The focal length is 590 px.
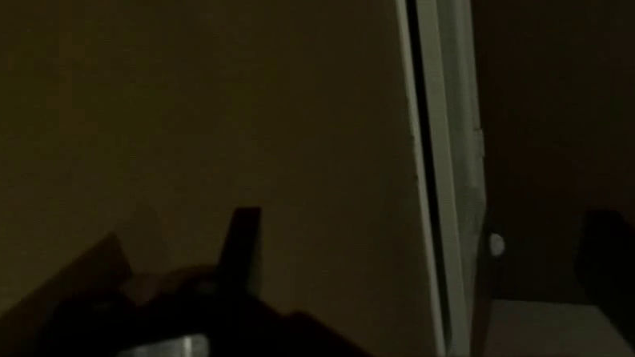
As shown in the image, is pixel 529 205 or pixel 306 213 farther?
pixel 529 205

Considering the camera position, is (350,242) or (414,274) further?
(414,274)

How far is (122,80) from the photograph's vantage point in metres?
0.399

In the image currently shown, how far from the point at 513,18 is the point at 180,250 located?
178.1cm

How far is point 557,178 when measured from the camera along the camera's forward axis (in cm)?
216.4

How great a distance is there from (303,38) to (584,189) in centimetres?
176.4

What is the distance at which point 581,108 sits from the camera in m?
2.023

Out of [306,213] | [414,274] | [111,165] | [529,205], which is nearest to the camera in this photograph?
[111,165]

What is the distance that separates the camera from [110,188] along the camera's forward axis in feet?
1.283

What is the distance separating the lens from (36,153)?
334 millimetres

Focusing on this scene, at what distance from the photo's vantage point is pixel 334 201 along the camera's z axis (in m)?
0.802

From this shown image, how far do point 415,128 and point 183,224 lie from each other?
2.756ft

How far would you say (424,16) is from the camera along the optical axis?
1.154 m

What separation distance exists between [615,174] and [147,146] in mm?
2038

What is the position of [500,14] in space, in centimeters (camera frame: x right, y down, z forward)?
(61.3, -55.2, 197.1)

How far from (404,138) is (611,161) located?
1.231 meters

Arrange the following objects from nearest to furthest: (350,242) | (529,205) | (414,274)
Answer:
1. (350,242)
2. (414,274)
3. (529,205)

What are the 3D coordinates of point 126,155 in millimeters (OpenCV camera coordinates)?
(-132, -16, 404)

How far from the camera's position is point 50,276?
345mm

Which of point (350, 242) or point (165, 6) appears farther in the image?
point (350, 242)

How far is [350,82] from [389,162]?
0.814ft

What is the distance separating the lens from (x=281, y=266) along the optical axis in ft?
2.131

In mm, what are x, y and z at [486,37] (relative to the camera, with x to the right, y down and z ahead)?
(579, -486, 2021)
